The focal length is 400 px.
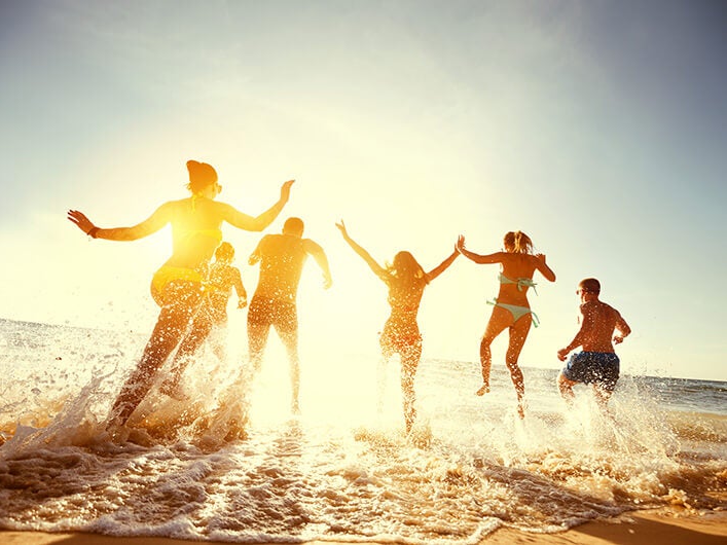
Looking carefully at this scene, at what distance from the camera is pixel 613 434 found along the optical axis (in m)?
6.02

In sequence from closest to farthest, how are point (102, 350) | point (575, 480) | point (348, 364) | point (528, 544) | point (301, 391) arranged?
1. point (528, 544)
2. point (575, 480)
3. point (102, 350)
4. point (301, 391)
5. point (348, 364)

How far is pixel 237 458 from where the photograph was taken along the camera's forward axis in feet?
10.5

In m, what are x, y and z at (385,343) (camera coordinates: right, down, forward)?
(0.28, 0.92, 5.10)

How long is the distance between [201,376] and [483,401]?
8.80 metres

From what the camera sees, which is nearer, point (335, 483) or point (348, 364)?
point (335, 483)

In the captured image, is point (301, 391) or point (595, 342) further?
point (301, 391)

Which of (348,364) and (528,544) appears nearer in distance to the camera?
(528,544)

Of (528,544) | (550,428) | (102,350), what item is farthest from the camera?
(550,428)

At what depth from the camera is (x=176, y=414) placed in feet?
13.9

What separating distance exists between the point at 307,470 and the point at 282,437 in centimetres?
120

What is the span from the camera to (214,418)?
4.13 metres

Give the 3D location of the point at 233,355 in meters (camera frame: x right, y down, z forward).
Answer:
(-1.92, 1.23, 5.89)

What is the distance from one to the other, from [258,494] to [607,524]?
230 centimetres

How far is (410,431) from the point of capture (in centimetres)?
467

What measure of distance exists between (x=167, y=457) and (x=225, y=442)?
0.76 metres

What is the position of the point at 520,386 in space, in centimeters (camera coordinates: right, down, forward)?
(227, 165, 575)

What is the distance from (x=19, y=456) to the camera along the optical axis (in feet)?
8.34

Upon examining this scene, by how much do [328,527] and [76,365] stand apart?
4.33 metres

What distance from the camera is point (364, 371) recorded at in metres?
19.7

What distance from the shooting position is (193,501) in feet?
7.40

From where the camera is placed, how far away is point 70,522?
6.02 ft

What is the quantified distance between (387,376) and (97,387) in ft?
10.5
